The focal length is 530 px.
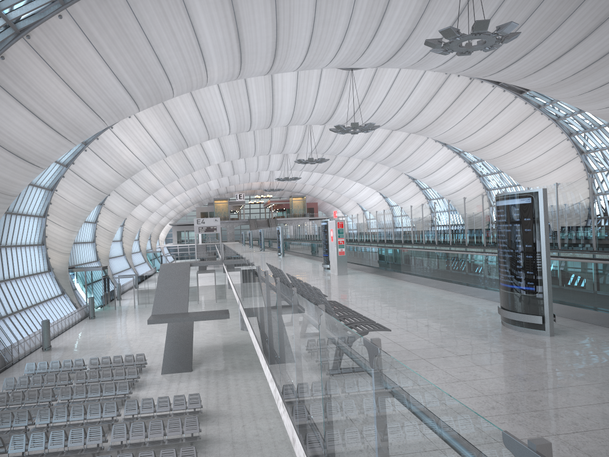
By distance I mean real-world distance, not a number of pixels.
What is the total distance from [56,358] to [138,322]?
11.8m

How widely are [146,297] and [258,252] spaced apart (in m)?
14.4

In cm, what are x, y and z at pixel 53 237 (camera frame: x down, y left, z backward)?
(76, 2071, -4357)

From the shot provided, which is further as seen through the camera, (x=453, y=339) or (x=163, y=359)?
(x=163, y=359)

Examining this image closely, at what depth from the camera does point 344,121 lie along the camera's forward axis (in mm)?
50855

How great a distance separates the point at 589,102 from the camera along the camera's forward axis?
118 feet

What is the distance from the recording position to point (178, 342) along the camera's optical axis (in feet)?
91.4

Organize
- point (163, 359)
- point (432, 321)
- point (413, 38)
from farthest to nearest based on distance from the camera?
point (413, 38) > point (163, 359) > point (432, 321)

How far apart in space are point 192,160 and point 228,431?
48.8 m

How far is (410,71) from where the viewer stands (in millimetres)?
43027

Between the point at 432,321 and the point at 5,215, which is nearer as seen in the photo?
the point at 432,321

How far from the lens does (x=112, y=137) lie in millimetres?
41183

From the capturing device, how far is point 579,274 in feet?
25.3

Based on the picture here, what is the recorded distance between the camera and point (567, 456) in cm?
328

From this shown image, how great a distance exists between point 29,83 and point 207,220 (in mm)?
12141

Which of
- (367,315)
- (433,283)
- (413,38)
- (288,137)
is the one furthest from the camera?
(288,137)

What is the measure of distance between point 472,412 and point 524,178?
57132mm

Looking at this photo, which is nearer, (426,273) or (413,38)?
(426,273)

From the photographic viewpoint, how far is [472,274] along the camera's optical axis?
35.8 feet

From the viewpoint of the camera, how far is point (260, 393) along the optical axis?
21.4 m

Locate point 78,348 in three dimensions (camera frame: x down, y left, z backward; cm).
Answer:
(734, 1382, -3228)

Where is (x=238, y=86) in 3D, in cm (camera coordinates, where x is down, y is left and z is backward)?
(-1120, 524, -4164)

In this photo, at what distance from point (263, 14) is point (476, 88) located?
25434 millimetres
